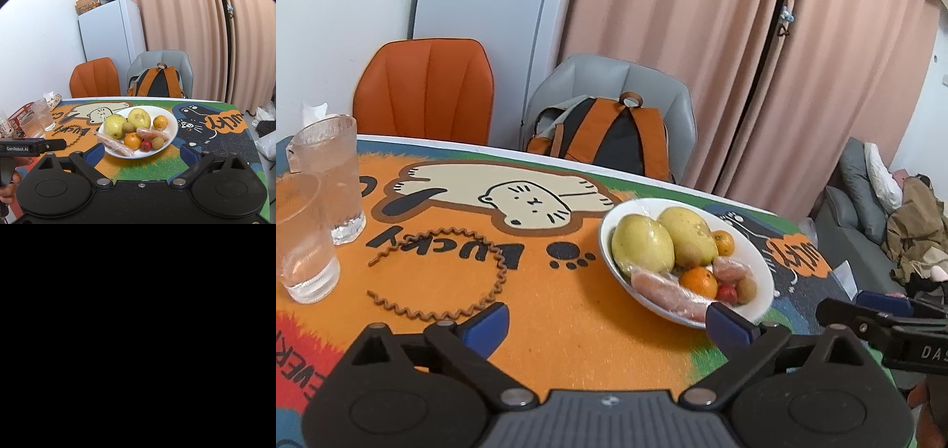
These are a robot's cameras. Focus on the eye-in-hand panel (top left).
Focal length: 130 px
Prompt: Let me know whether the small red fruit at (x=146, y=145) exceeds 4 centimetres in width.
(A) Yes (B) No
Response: B

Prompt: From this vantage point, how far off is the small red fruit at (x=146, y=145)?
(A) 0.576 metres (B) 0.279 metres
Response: B

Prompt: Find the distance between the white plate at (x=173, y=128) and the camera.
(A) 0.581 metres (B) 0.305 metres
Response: B

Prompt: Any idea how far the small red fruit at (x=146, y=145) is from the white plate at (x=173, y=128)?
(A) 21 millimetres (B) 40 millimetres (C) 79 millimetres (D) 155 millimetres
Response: C

